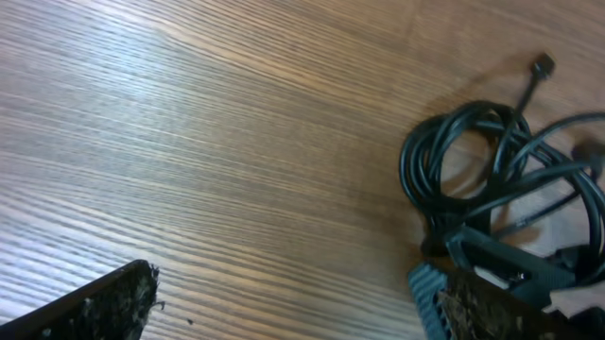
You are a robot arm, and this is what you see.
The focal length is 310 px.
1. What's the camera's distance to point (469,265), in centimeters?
21.0 centimetres.
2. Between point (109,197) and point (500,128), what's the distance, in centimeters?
28.6 centimetres.
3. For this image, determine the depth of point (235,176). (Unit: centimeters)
21.6 centimetres.
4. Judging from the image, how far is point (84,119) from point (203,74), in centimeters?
8.3 centimetres.
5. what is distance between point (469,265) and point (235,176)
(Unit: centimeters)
17.3 centimetres.
